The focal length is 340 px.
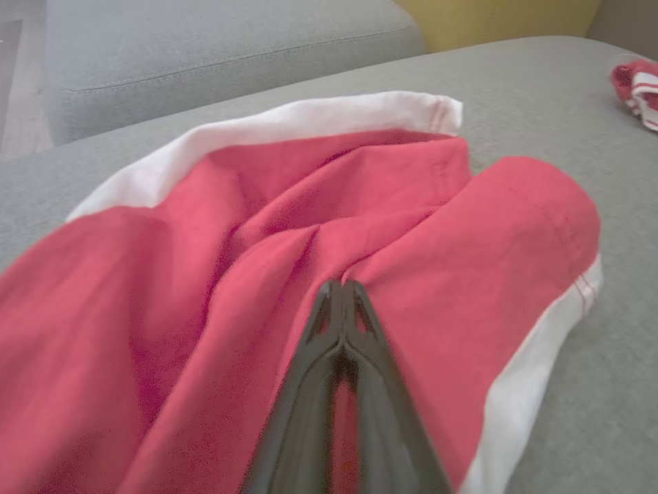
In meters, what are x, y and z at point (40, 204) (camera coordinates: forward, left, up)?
(0.189, 0.162, 0.024)

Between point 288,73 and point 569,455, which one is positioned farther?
point 288,73

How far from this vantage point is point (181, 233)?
0.397ft

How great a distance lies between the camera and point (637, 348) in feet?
0.433

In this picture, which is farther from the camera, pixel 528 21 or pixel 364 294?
pixel 528 21

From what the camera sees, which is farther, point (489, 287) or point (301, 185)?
point (301, 185)

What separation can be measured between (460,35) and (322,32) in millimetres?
239

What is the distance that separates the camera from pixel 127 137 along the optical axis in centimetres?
23.9

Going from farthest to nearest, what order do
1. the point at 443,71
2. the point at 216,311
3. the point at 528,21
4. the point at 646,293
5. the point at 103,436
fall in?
the point at 528,21 → the point at 443,71 → the point at 646,293 → the point at 216,311 → the point at 103,436

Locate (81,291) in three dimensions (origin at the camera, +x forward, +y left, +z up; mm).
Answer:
(91, 67, -12)

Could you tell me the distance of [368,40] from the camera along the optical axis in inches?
19.69

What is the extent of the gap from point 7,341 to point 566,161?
0.905 feet

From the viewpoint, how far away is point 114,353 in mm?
87

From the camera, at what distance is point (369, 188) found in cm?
15.1

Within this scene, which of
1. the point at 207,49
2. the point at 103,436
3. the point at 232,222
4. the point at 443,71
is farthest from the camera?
the point at 207,49

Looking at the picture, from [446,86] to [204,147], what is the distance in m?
0.228

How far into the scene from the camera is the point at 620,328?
13.7cm

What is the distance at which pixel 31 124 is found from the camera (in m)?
0.971

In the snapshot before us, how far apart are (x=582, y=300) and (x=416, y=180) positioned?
3.18 inches

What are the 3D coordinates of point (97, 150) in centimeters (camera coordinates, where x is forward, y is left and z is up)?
(22.8, 15.4, 6.4)

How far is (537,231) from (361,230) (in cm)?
6.0

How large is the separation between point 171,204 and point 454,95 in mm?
237

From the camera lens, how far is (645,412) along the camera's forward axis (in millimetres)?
117
